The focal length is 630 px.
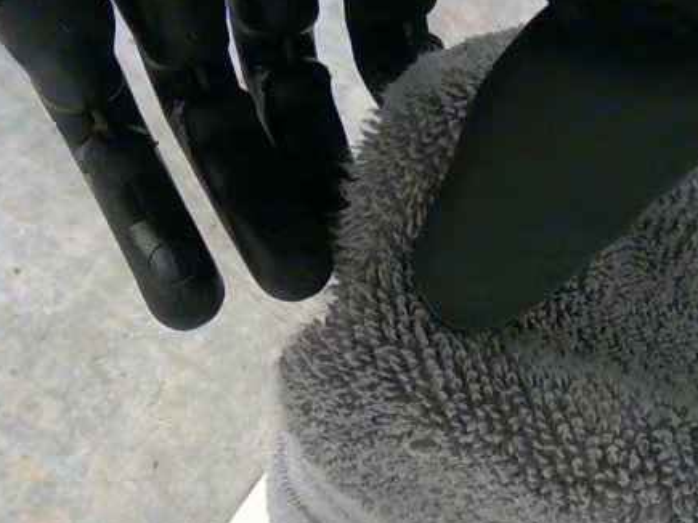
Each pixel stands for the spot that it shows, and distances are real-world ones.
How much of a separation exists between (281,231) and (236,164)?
17 millimetres

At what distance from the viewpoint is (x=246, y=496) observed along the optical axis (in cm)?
65.8

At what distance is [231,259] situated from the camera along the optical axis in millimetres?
677

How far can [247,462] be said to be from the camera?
26.12 inches

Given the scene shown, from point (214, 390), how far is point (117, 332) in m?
0.11

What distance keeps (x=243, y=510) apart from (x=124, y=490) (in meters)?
0.12

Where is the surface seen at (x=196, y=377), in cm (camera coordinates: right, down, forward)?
(-15.8, 12.2, 65.1)

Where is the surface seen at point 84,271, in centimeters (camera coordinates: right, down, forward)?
(-25.7, 1.1, 61.9)

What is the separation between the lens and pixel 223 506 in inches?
25.56

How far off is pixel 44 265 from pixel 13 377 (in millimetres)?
109

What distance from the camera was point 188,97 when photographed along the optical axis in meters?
0.13

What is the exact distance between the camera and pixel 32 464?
0.59 m

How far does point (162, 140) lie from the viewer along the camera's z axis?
2.165ft

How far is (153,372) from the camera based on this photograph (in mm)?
635

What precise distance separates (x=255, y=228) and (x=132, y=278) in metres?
0.54

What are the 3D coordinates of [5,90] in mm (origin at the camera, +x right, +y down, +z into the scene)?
(-321, -159, 607)

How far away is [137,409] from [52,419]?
0.08 meters

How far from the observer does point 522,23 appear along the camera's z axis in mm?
859
